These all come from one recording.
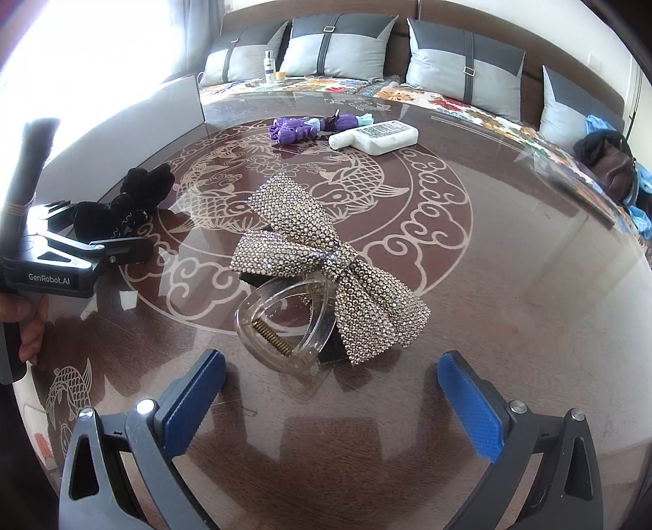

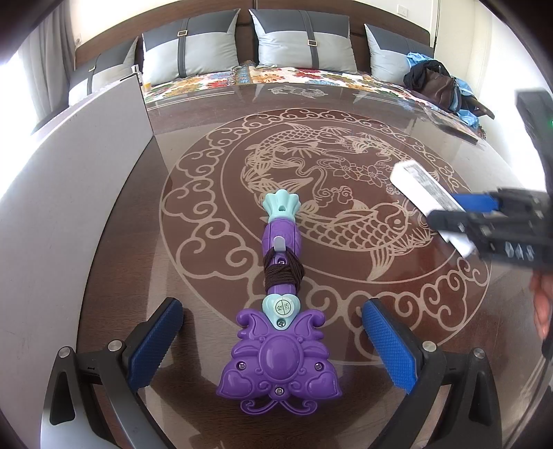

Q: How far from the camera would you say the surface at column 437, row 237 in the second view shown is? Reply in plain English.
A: 14.2 centimeters or so.
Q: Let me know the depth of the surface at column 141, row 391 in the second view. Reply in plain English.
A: Looks like 8.1 centimeters.
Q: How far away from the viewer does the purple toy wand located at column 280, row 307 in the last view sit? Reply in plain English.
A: Depth: 9.4 centimeters.
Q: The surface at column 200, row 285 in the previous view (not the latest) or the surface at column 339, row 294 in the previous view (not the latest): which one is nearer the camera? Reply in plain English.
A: The surface at column 339, row 294 in the previous view (not the latest) is the nearer one.
